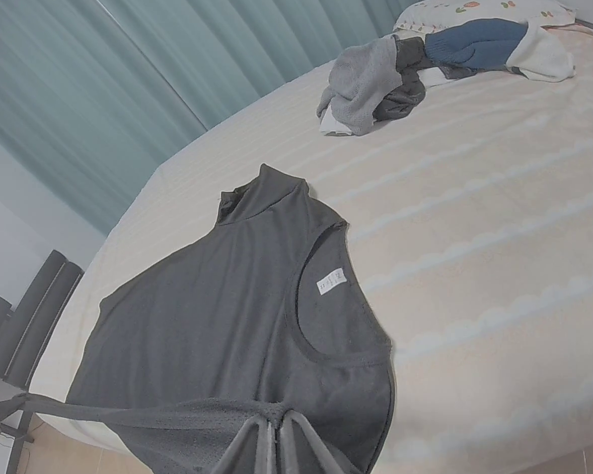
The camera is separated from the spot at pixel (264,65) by 1.440 m.
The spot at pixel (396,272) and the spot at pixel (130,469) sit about 1.135 m from each other.
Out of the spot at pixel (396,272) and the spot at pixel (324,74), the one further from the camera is the spot at pixel (324,74).
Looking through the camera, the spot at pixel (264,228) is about 0.395 m away.
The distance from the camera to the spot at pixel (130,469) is 0.600 m.
